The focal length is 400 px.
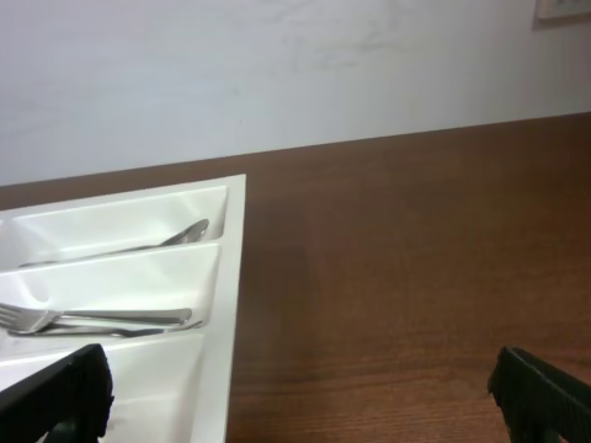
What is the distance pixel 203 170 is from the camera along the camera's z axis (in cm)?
60.0

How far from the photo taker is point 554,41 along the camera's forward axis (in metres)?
0.55

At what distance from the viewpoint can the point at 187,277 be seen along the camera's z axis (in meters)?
0.36

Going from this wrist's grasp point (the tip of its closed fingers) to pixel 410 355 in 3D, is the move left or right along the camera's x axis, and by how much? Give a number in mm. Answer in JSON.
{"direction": "right", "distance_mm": 82}

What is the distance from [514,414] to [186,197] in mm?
393

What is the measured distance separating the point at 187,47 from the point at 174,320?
38.8cm

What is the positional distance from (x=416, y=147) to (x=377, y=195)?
0.15 metres

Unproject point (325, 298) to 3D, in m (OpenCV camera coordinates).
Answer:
(0.026, 0.066, 0.342)

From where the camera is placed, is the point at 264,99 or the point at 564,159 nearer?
the point at 564,159

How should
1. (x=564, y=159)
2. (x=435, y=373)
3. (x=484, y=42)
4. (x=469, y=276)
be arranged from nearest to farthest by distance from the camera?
(x=435, y=373) → (x=469, y=276) → (x=564, y=159) → (x=484, y=42)

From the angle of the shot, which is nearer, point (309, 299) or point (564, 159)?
point (309, 299)

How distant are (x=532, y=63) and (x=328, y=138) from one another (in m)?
0.31

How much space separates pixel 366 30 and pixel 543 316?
42.2cm

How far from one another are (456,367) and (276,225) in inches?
9.18

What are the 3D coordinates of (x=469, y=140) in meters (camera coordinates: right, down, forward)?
(0.247, -0.114, 0.560)

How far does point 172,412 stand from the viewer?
0.903ft

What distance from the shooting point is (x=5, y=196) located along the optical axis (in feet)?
2.03

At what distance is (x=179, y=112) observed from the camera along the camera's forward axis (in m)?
0.60

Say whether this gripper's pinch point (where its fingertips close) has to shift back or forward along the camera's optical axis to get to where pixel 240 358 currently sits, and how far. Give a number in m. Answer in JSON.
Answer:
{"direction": "forward", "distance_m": 0.208}

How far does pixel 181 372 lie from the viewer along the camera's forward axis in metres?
0.28

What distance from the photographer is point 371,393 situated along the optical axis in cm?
26.5

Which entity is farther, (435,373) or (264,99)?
(264,99)

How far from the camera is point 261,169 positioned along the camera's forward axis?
1.854 feet

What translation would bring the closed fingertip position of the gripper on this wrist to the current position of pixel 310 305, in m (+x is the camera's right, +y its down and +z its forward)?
(0.012, 0.036, 0.241)

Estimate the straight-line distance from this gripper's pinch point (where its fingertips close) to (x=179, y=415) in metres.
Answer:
0.22

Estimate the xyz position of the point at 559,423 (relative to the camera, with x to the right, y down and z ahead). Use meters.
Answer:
(0.048, 0.037, 0.071)

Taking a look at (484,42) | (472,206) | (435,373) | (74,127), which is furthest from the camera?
(74,127)
